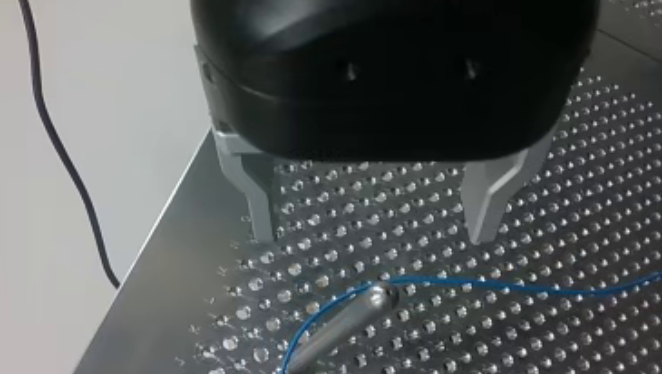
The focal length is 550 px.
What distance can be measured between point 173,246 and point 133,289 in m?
0.036

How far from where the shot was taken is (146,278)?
1.094 feet

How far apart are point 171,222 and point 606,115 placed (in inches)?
16.16

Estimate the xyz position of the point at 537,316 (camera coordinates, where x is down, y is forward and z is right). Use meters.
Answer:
(0.095, 0.401, 0.151)

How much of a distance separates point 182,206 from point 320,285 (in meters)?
0.105

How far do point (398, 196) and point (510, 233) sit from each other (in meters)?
0.095

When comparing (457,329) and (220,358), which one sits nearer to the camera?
(220,358)

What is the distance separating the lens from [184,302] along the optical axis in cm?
33.3

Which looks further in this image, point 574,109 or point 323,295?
point 574,109

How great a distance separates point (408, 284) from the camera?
0.384 m

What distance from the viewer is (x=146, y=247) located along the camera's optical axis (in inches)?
13.50

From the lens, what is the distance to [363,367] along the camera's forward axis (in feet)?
1.139

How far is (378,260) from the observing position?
387 mm

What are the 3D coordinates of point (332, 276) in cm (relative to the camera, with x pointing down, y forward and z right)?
(6.1, 36.9, 0.1)

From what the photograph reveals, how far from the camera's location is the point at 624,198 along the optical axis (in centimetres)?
48.2

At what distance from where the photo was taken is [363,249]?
38.5cm

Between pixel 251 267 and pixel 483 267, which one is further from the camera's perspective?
pixel 483 267

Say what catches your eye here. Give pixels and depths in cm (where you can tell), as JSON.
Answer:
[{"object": "blue cable", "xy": [521, 289]}, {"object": "metal post", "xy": [340, 324], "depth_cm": 26.0}]
